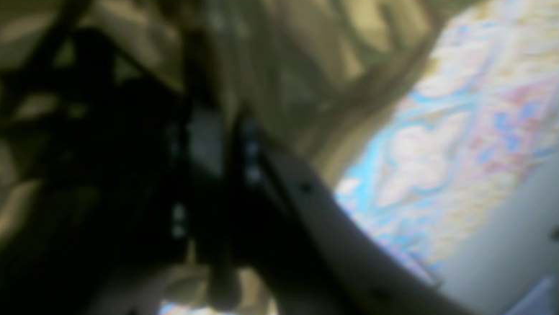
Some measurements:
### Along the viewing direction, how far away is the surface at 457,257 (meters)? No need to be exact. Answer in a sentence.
In this image, the depth of the surface at 457,257 is roughly 0.44 m.

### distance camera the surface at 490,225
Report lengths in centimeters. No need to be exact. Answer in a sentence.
Seen from the camera, the surface at 490,225 lies at a depth of 44 cm.

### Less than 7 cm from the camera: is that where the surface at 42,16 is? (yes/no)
No

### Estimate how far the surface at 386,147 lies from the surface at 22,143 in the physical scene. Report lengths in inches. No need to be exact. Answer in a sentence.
The distance from the surface at 22,143 to the surface at 386,147 is 9 in.

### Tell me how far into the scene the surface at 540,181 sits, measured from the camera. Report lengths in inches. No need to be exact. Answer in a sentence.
The camera sees the surface at 540,181 at a depth of 17 in.

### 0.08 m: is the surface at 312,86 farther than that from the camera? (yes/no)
Yes

